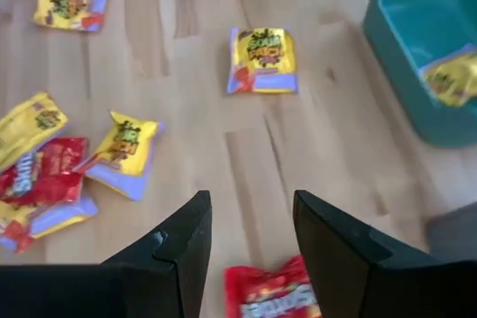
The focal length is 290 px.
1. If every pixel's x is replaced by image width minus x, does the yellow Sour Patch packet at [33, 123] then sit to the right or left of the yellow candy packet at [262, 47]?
right
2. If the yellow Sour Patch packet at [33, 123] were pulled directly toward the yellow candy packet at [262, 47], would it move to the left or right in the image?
right
